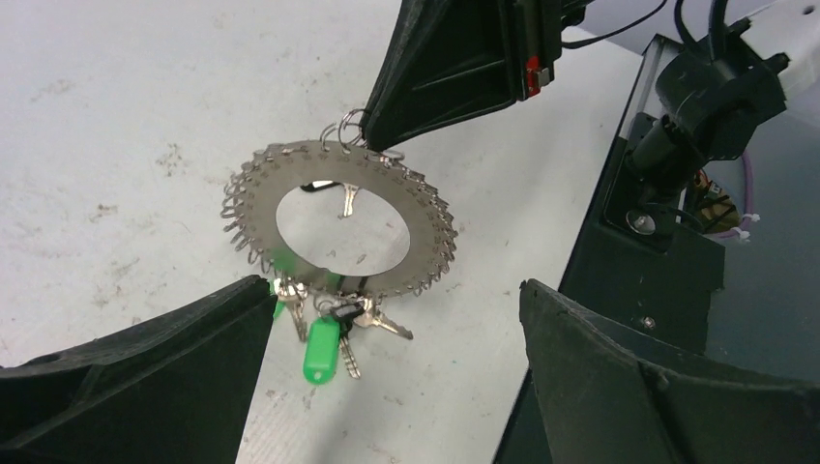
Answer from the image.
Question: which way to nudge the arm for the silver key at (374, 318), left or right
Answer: left

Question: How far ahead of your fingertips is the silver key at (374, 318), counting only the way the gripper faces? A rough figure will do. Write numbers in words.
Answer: seven centimetres

